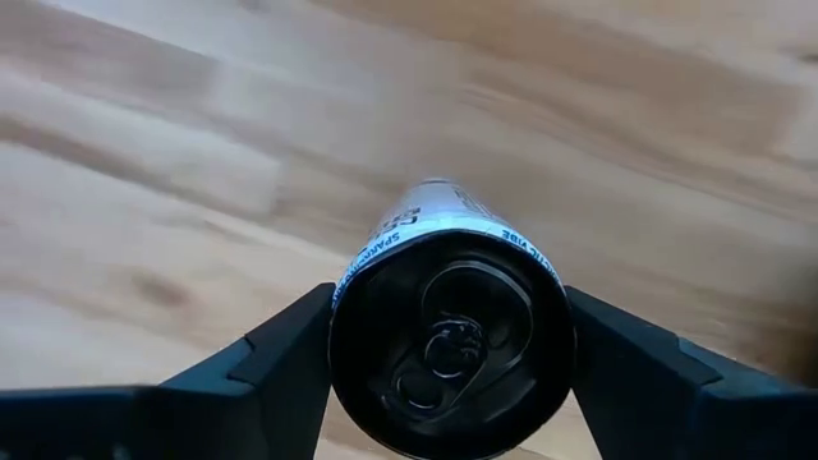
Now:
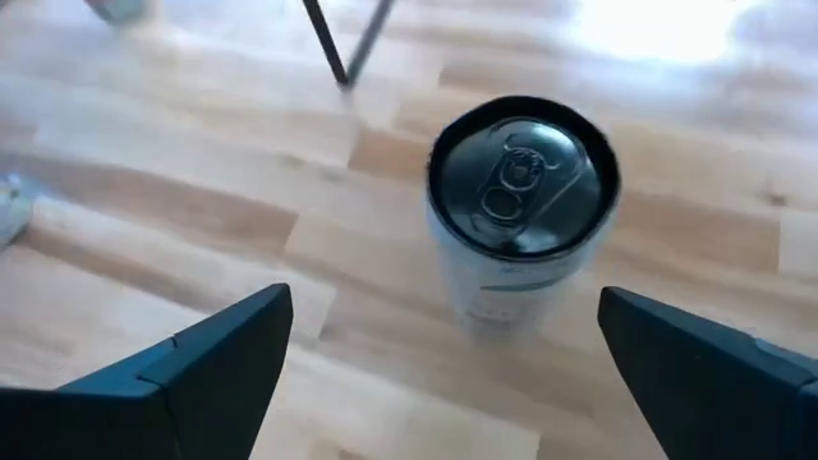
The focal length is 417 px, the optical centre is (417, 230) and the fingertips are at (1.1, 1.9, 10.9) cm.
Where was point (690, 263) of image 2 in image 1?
[681, 142]
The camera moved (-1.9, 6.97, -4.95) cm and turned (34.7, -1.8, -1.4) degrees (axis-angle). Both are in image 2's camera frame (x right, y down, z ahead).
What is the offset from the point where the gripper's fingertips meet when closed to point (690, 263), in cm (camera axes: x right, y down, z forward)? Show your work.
In image 1: (681, 142)
Lens distortion: small
Without the rotation = (681, 142) rotated by (-34.7, 1.8, 1.4) degrees = (717, 414)
Parallax in y = 414 - 263 = 151 px
Pixels from centre = 414 - 230 = 184 px
Depth = (focal length * move down - pixels from centre * move ahead) / parallax = (417 * 6.97 - 184 * (-4.95)) / 151 = (2906.49 - (-910.8)) / 151 = 3817.29 / 151 = 25.3 cm
Right of the camera ~ 16.8 cm
Down from the camera ~ 2.1 cm
Offset = (right, down, depth) - fingertips = (16.8, 2.1, 25.3) - (1.1, 1.9, 10.9) = (15.7, 0.2, 14.4) cm
Is that point where the fingertips would close? no
